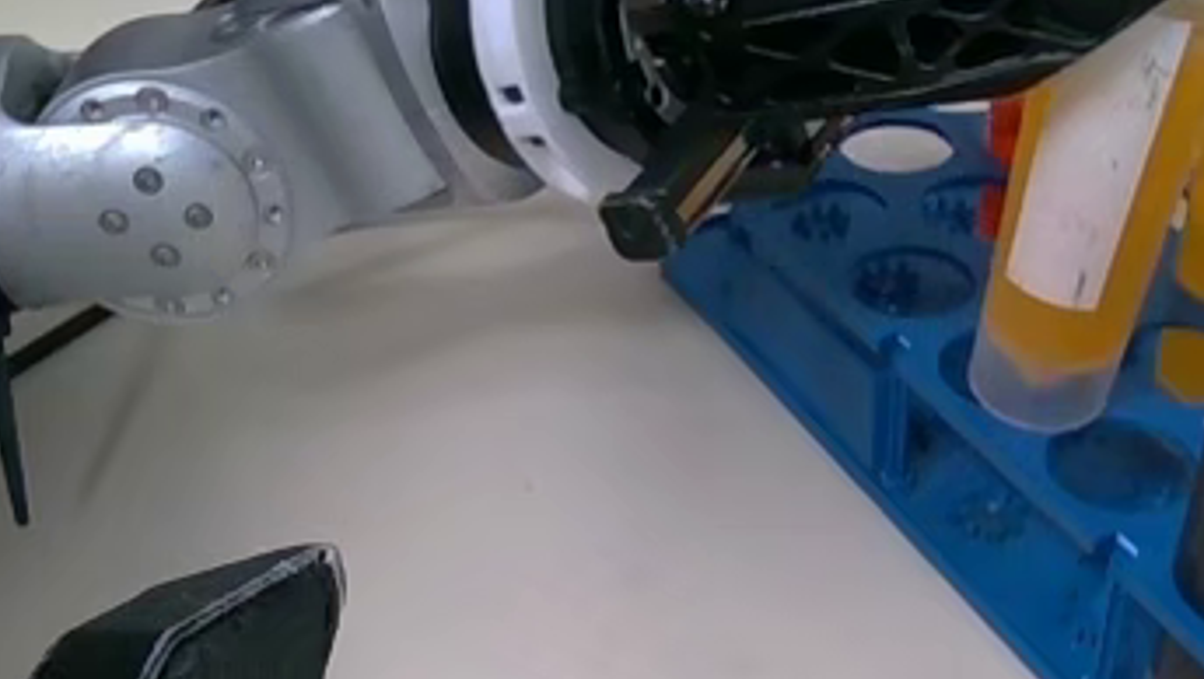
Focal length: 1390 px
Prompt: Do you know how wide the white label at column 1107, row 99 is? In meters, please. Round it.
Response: About 0.02 m.

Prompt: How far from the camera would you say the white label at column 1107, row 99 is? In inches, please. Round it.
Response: Around 9 in.

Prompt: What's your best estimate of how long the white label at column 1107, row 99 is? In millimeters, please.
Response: 50 mm or so.

